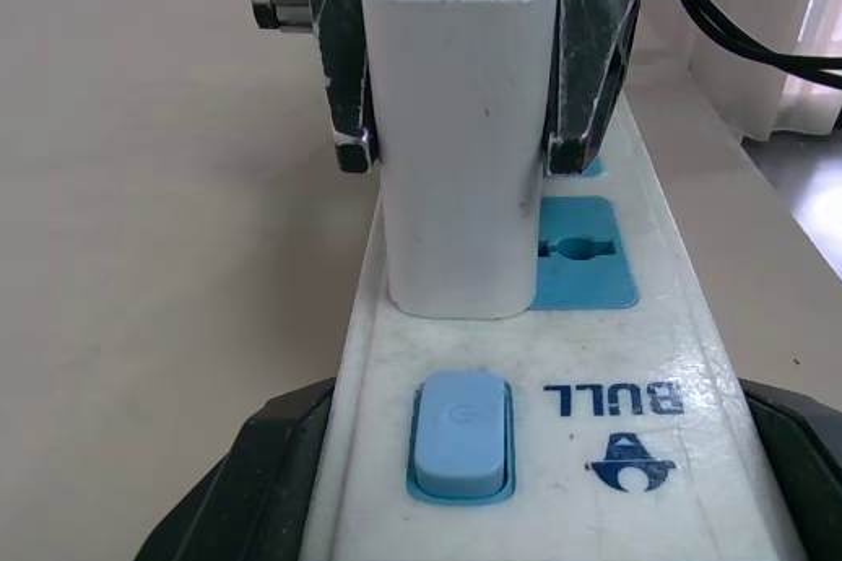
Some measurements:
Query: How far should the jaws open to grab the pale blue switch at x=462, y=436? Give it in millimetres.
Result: about 12 mm
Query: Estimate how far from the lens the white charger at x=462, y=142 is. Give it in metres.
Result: about 0.07 m
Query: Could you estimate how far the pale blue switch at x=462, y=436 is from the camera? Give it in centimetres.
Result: about 8 cm
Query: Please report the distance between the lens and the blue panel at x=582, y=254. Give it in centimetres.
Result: about 11 cm
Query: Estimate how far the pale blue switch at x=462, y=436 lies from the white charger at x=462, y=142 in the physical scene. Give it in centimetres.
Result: about 3 cm
